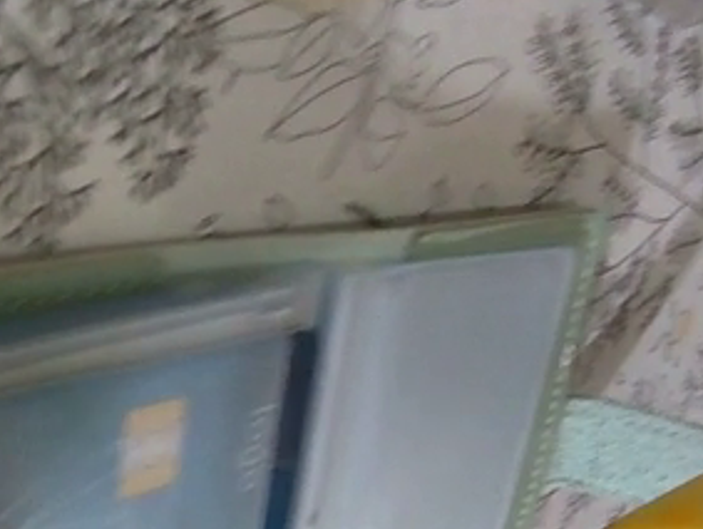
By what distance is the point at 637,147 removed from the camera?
198mm

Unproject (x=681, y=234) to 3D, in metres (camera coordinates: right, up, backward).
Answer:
(0.075, 0.006, -0.229)

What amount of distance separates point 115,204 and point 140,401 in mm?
22

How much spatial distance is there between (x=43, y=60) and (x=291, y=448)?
0.191 feet

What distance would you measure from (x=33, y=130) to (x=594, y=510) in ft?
0.627

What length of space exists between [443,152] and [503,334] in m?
0.035

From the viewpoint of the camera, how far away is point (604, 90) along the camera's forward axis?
0.594 feet

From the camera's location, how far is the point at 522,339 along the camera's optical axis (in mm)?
171

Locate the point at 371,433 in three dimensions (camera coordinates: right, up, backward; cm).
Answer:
(0.3, -2.5, -14.4)

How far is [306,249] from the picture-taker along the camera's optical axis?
126 millimetres

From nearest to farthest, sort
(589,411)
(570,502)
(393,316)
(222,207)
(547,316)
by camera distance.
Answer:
1. (222,207)
2. (393,316)
3. (547,316)
4. (589,411)
5. (570,502)

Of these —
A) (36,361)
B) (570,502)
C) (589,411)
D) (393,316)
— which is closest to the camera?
(36,361)

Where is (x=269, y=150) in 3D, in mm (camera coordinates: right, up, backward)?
(-10, 14, -121)

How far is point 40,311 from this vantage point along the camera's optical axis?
0.095 m

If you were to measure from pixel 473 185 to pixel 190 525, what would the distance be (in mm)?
74

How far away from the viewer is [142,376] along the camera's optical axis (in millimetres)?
100

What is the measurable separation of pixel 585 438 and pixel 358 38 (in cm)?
11.4

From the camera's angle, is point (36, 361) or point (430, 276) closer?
point (36, 361)

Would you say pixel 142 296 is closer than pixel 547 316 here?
Yes

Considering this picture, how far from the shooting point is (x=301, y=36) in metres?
0.120

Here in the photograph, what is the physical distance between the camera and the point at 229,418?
0.112 meters

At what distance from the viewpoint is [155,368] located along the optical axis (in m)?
0.101

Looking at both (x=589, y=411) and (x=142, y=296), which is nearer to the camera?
(x=142, y=296)
